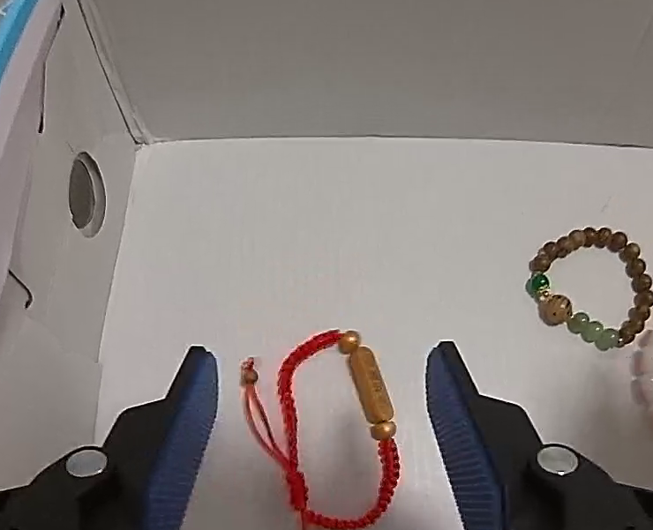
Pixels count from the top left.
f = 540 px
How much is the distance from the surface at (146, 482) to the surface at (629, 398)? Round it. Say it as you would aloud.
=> twenty centimetres
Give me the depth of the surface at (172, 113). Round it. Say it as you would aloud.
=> twenty-four centimetres
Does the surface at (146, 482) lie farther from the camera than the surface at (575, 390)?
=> no
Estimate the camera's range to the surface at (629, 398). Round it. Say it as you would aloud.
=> twenty centimetres
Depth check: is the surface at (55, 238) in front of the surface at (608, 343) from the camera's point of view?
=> yes
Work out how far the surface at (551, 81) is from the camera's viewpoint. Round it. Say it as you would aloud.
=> twenty-two centimetres
